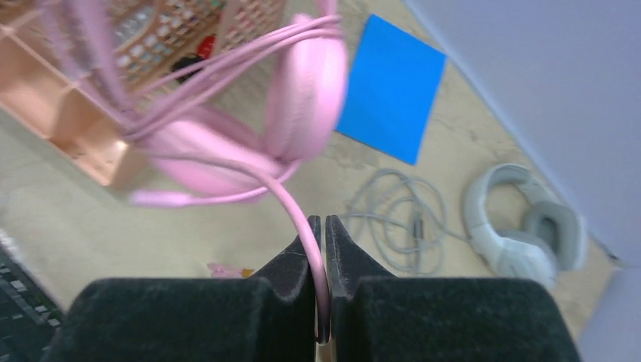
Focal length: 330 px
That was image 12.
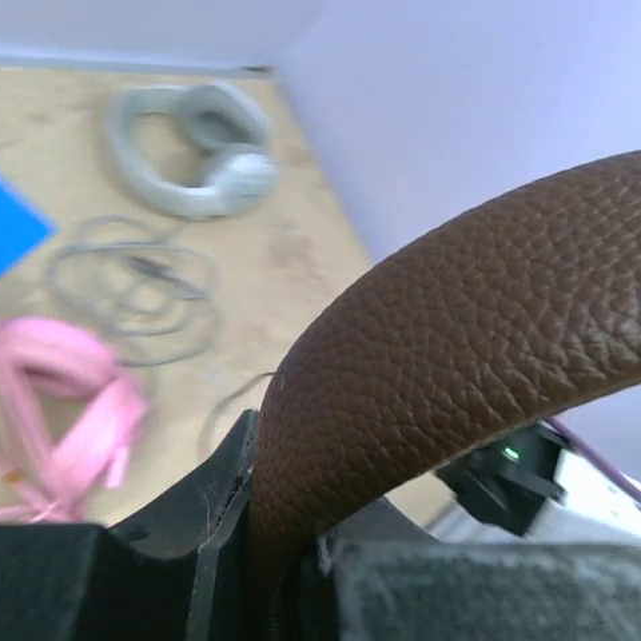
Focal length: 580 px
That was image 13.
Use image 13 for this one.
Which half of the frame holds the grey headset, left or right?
left
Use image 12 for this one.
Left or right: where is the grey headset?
right
